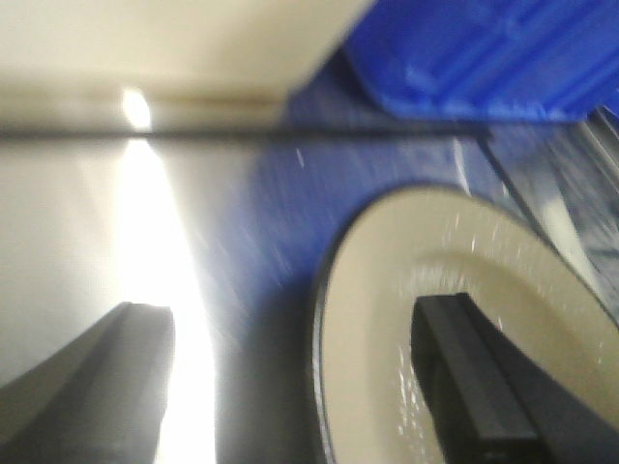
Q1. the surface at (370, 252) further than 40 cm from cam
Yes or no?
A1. No.

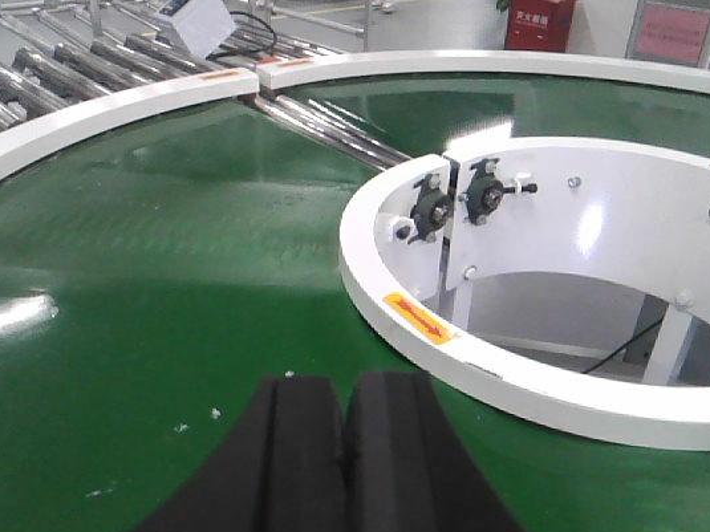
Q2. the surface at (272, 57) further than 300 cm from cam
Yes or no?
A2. No.

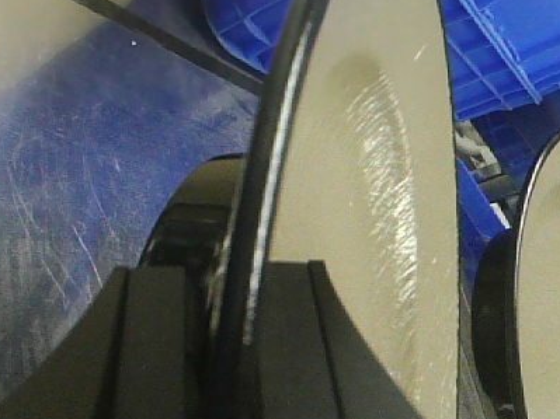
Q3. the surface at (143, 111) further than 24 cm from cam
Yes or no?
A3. Yes.

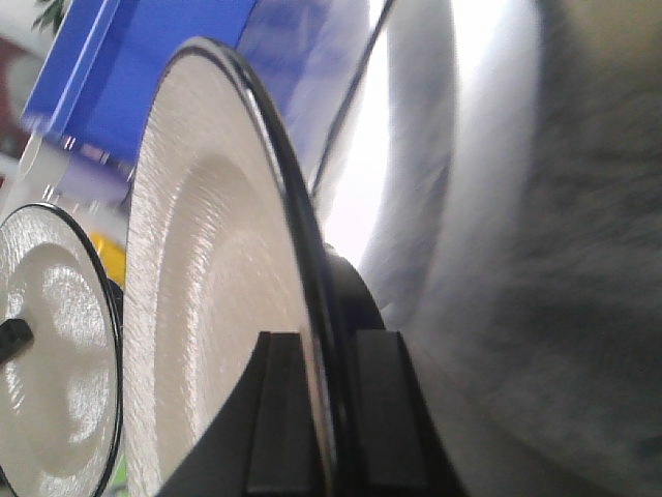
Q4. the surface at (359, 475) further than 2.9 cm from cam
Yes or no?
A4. Yes.

